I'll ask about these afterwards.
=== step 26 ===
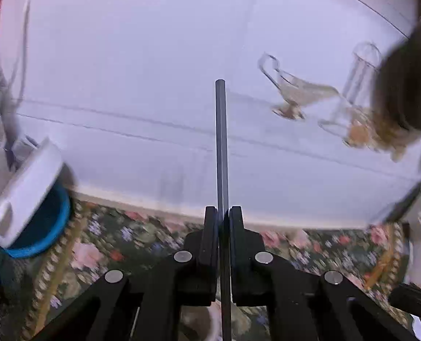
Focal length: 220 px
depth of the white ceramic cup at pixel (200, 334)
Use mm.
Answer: 241 millimetres
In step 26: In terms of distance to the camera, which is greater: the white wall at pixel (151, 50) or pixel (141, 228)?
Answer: Pixel (141, 228)
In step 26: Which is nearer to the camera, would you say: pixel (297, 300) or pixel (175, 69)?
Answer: Pixel (297, 300)
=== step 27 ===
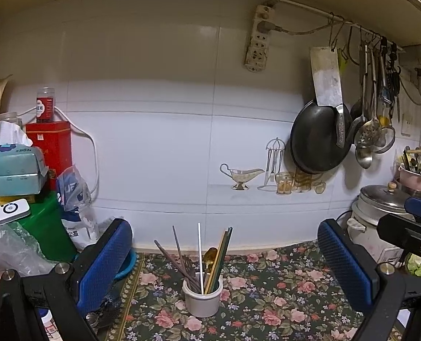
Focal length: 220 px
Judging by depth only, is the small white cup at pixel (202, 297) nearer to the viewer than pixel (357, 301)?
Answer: No
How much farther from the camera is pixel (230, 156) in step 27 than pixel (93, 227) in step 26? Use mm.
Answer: 280 millimetres
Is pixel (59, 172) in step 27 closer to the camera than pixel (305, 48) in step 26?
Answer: No
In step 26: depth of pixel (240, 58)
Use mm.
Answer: 257 millimetres
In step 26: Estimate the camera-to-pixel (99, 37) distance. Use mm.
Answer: 231 millimetres
